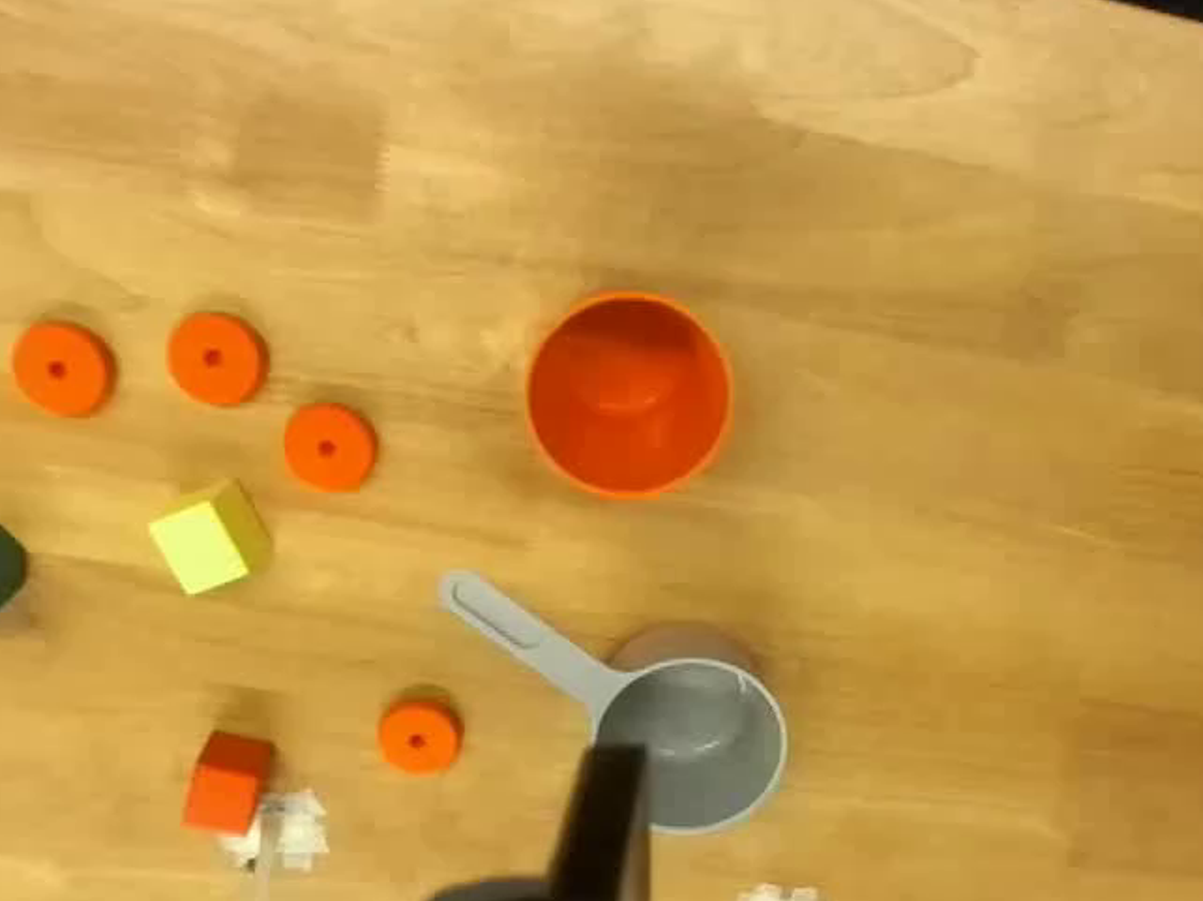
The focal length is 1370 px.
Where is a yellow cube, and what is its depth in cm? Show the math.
Pixel: (212, 536)
Endpoints: (167, 564), (255, 515)
Size in the image = √((255 − 167)² + (564 − 515)²) = 101 px
True size ≈ 4.0 cm
Depth = focal length × true size ÷ size in the image = 1370 × 4.0 ÷ 101 = 54.3 cm
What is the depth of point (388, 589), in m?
0.610
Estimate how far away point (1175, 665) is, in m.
0.678
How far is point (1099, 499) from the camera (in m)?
0.638
